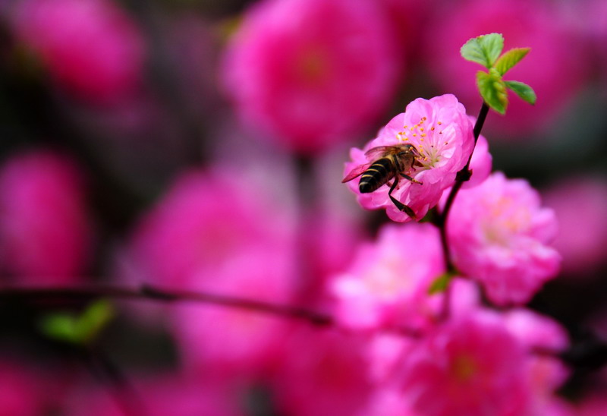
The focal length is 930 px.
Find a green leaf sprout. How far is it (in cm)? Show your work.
Position in the image: (496, 70)
Edges: (479, 36), (529, 103)
Span in the image = √((529 − 479)² + (103 − 36)²) = 84 px
True span ≈ 1.3 cm
Depth = focal length × true span ÷ span in the image = 930 × 1.3 ÷ 84 = 14.4 cm
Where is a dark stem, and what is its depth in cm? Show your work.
Position in the image: (448, 205)
Edges: (441, 316), (483, 102)
Span in the image = √((483 − 441)² + (316 − 102)²) = 218 px
True span ≈ 3.5 cm
Depth = focal length × true span ÷ span in the image = 930 × 3.5 ÷ 218 = 14.9 cm
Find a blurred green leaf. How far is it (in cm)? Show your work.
Position in the image: (78, 323)
Edges: (42, 332), (113, 313)
Span in the image = √((113 − 42)² + (332 − 313)²) = 73 px
True span ≈ 1.7 cm
Depth = focal length × true span ÷ span in the image = 930 × 1.7 ÷ 73 = 21.7 cm
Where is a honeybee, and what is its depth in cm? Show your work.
Position in the image: (387, 170)
Edges: (341, 182), (420, 156)
Span in the image = √((420 − 341)² + (182 − 156)²) = 83 px
True span ≈ 1.3 cm
Depth = focal length × true span ÷ span in the image = 930 × 1.3 ÷ 83 = 14.6 cm
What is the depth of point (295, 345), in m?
0.287
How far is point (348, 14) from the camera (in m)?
0.282
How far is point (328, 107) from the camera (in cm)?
29.4
